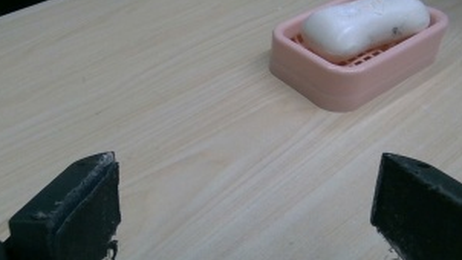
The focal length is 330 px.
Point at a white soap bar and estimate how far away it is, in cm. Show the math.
Position in the image: (358, 25)
Edges: (307, 43), (423, 4)
Size in pixels = sqrt((423 - 307)^2 + (43 - 4)^2) = 122 px
True size: about 9.2 cm
Depth = focal length * true size / size in pixels = 330 * 9.2 / 122 = 24.9 cm
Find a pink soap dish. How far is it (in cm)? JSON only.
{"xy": [341, 84], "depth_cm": 23.1}
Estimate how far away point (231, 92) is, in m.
0.27
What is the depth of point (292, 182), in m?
0.21
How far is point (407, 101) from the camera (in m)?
0.24
